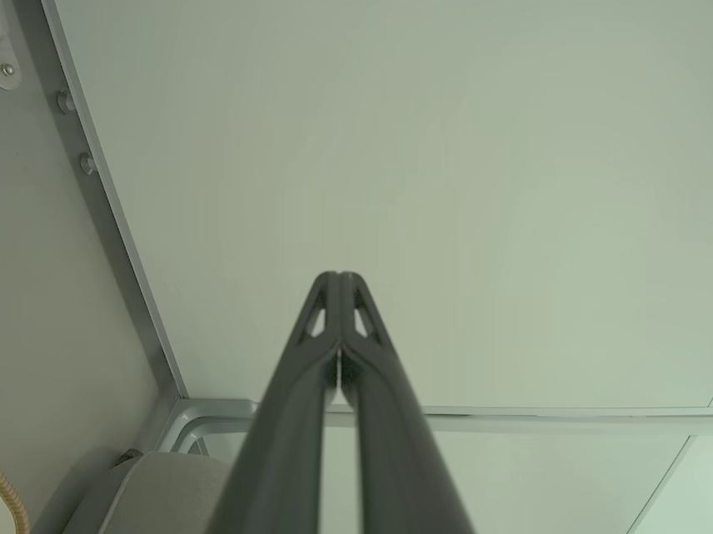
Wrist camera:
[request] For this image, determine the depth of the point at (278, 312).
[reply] 74 cm
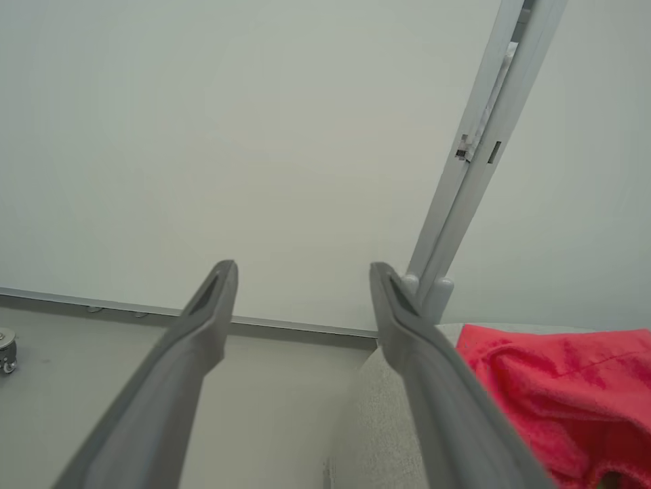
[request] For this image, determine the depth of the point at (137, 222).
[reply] 53 cm
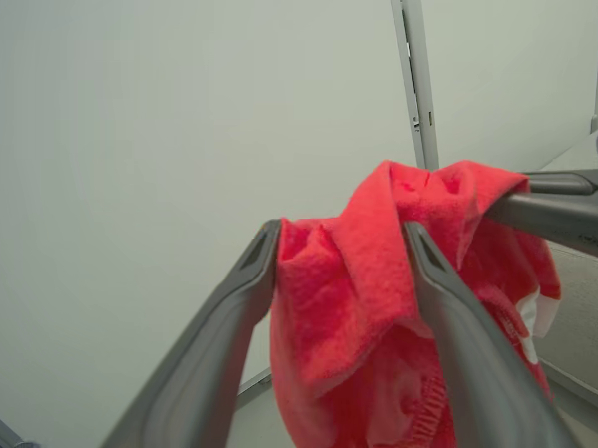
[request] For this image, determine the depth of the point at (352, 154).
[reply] 64 cm
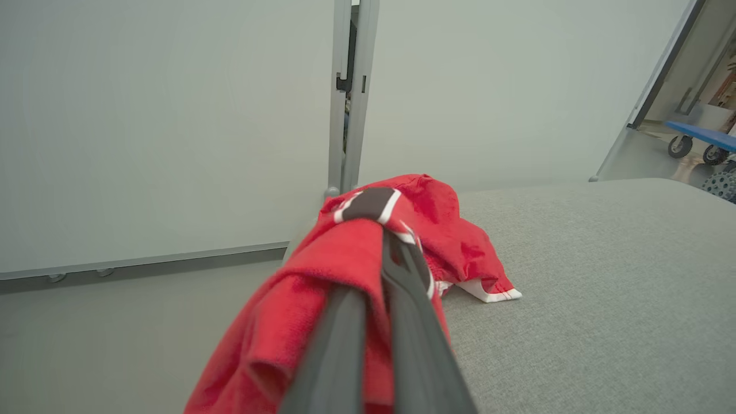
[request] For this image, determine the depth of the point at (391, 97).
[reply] 60 cm
